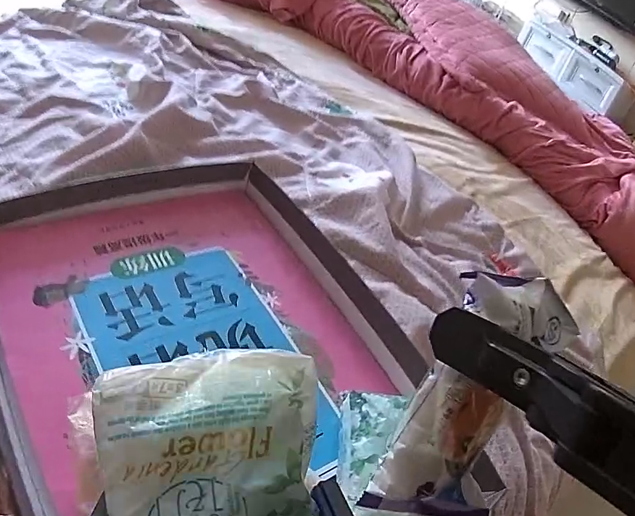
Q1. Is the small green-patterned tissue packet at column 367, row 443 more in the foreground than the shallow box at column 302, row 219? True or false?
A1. True

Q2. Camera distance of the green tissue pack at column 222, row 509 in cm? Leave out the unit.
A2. 8.1

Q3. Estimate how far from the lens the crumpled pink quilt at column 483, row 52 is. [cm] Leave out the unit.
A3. 81.4

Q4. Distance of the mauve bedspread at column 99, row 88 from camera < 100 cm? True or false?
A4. True

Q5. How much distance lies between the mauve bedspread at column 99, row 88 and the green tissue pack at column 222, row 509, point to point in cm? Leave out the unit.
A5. 52.2

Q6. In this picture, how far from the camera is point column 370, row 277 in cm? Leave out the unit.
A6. 33.9

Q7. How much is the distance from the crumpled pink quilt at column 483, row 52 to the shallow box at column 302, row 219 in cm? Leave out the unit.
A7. 73.8

